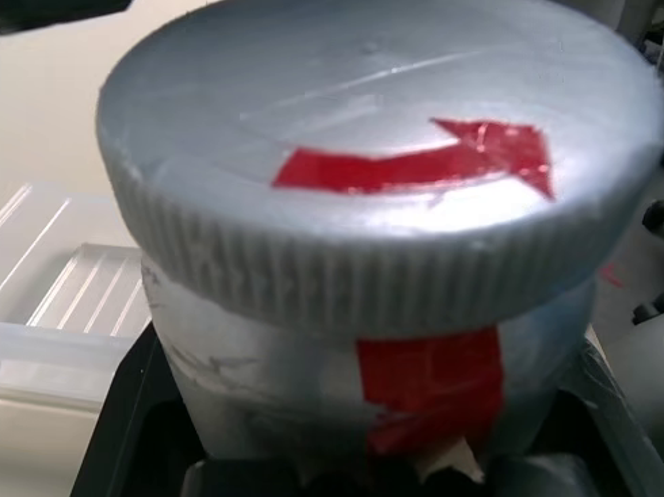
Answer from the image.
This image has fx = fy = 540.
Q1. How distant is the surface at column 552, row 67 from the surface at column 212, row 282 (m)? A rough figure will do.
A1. They're about 0.05 m apart.

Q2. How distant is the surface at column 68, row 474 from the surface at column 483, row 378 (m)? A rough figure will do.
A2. They're about 0.18 m apart.

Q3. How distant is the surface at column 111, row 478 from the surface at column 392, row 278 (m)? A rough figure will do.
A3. They're about 0.05 m apart.

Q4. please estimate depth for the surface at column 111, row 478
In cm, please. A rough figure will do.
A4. Approximately 7 cm.

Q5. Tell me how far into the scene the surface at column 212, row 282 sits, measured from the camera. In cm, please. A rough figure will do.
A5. 6 cm from the camera.

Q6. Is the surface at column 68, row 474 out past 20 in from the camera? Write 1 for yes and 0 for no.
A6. 0

